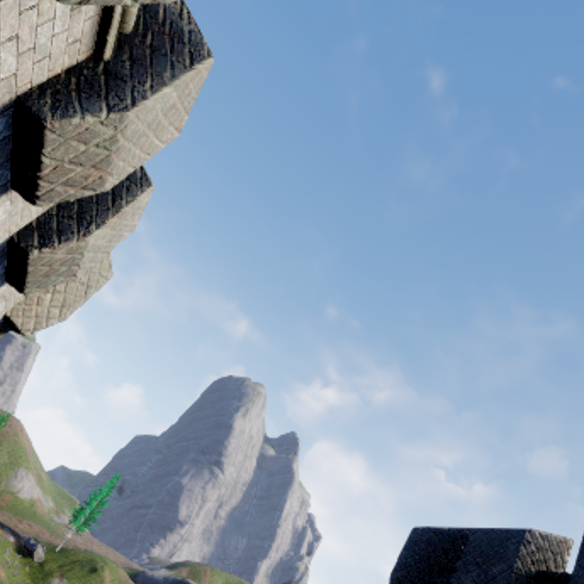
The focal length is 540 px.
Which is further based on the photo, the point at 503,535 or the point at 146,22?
the point at 503,535

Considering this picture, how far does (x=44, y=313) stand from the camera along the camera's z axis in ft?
31.5

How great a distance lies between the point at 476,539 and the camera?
365 inches

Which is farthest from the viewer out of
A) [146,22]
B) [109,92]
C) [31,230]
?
[31,230]

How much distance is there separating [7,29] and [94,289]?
6.60 metres

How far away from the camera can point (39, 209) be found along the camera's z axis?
690cm

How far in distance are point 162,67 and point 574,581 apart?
8.18m

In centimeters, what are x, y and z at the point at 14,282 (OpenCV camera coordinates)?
(-340, -4, 775)

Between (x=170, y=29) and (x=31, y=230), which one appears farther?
(x=31, y=230)

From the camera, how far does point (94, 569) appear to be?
209 feet

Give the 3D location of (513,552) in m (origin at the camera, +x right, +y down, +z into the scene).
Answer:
(3.76, 4.43, 8.26)

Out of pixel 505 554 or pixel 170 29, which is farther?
pixel 505 554

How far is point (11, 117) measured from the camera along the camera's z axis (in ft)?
16.0

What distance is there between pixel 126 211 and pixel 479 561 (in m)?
7.94

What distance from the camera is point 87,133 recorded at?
506cm

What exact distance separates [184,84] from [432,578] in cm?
973

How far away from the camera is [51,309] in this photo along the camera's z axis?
967 cm

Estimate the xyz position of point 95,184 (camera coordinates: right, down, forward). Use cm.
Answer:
(-183, -100, 596)

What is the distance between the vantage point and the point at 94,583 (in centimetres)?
6178

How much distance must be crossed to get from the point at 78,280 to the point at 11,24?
638 centimetres

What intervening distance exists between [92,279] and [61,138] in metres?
5.51

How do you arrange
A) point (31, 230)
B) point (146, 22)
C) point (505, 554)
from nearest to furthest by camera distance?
point (146, 22) → point (31, 230) → point (505, 554)

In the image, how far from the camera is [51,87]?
485cm
